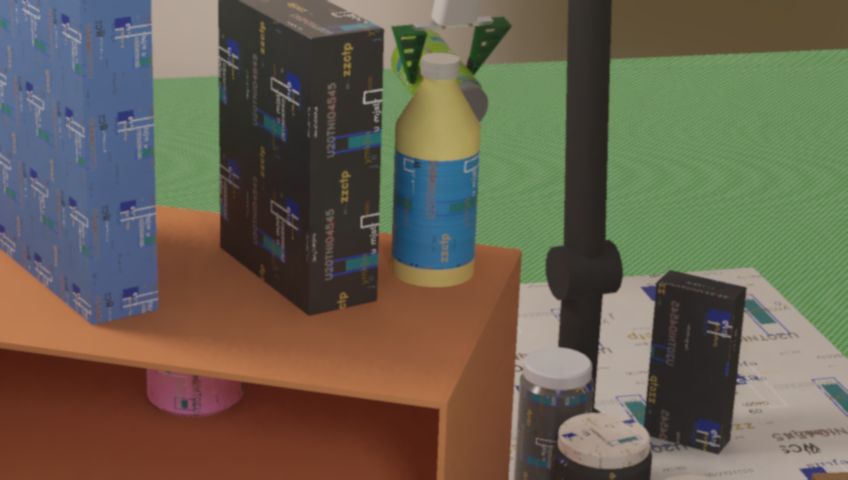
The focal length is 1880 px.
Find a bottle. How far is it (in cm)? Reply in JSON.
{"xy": [435, 180], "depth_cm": 147.7}
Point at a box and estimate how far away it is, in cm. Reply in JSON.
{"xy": [694, 360], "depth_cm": 183.0}
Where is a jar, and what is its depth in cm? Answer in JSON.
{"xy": [548, 406], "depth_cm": 171.0}
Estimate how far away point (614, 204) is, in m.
5.041
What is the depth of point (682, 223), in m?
4.930
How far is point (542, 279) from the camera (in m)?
4.556
